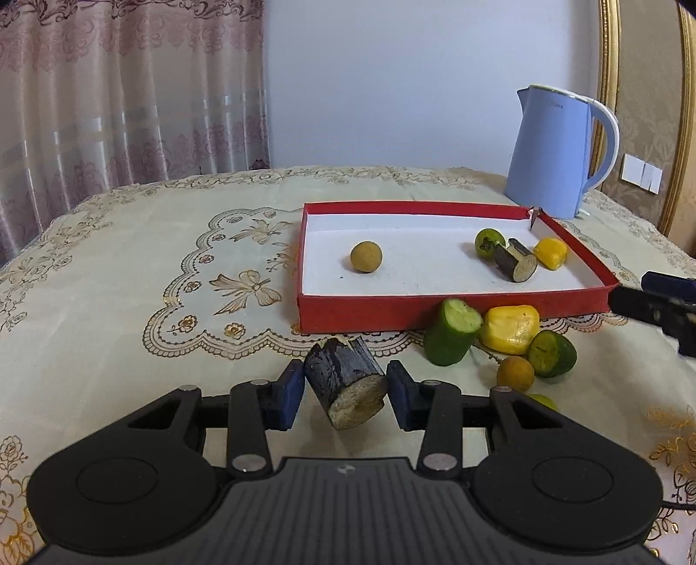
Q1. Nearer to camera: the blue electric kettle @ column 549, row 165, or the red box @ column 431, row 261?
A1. It's the red box.

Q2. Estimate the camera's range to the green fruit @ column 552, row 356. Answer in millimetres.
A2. Maybe 189 millimetres.

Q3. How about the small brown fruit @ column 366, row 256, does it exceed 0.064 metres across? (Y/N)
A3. N

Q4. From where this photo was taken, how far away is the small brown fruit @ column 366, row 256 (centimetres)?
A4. Somewhere near 29.0 centimetres.

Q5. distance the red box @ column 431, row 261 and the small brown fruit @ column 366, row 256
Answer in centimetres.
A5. 7.8 centimetres or so.

